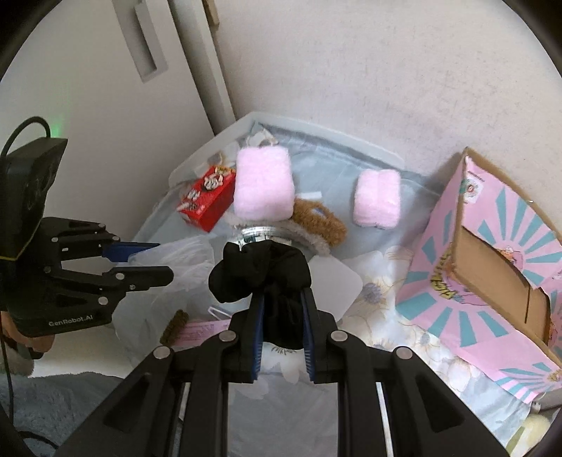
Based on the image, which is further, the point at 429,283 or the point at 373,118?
the point at 373,118

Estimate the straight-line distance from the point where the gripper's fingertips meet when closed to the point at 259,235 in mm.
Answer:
69

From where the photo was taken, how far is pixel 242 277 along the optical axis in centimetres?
10.9

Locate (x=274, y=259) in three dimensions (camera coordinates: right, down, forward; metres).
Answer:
(-0.004, 0.012, 0.120)

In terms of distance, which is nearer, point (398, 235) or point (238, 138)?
point (398, 235)

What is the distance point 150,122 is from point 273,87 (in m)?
0.196

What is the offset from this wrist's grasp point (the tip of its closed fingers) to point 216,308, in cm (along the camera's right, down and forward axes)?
(-7.0, 3.8, 8.5)

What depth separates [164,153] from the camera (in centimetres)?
30.8

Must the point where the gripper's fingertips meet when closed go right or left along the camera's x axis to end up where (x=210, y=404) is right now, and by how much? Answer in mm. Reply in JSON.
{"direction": "left", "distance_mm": 20}

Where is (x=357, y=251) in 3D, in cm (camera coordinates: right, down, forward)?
(8.2, 1.3, 22.4)

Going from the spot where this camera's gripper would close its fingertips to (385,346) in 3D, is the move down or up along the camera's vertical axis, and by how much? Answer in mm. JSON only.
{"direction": "down", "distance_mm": 66}

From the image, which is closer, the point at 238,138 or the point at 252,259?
the point at 252,259

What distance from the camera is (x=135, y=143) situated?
0.250 m

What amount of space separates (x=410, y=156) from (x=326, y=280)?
0.646 ft

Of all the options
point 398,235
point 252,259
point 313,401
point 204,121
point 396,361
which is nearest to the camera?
point 396,361

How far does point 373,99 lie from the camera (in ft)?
0.661

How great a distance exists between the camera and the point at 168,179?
337 millimetres

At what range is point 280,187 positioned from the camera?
0.166m

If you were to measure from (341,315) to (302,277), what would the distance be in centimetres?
9.9

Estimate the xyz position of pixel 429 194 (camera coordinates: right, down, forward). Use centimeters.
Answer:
(20.6, -6.1, 24.4)

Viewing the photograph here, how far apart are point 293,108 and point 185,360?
1.041ft

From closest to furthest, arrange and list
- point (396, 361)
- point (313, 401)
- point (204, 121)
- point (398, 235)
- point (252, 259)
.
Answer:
point (396, 361) → point (252, 259) → point (313, 401) → point (398, 235) → point (204, 121)

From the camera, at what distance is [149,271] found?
0.143m

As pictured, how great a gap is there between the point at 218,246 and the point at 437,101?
310 millimetres

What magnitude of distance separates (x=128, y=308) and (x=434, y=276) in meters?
0.337

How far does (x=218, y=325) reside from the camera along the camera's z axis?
0.654 ft

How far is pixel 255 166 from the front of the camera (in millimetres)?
175
